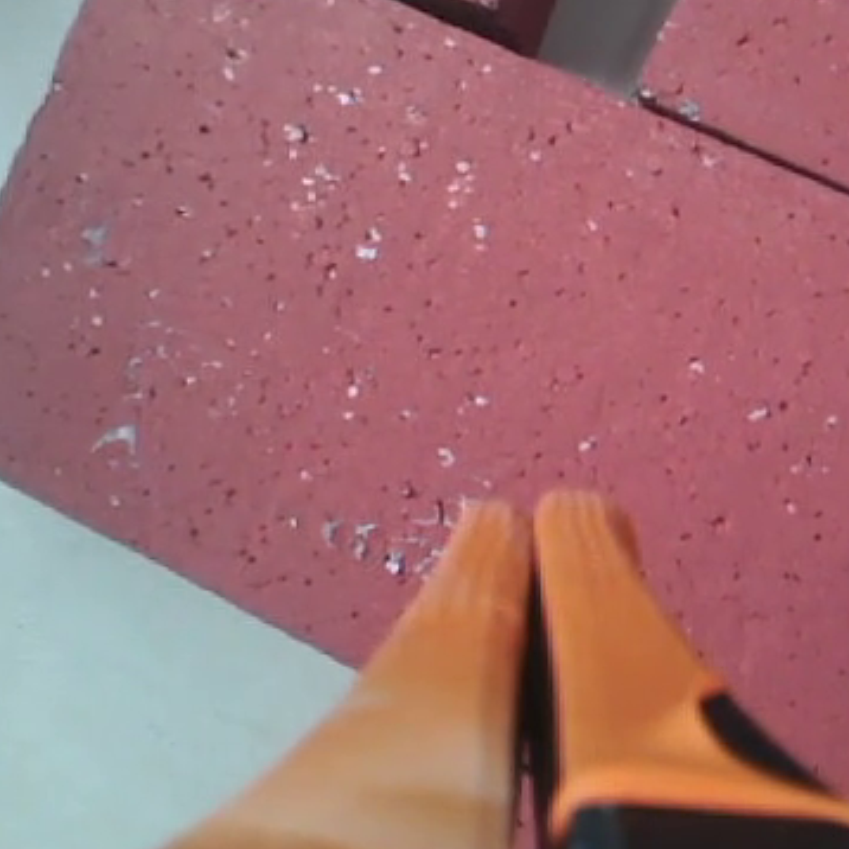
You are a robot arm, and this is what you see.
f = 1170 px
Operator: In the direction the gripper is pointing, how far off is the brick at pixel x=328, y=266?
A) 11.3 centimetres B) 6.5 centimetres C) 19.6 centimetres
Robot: A
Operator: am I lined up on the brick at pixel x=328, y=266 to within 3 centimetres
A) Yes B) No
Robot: B
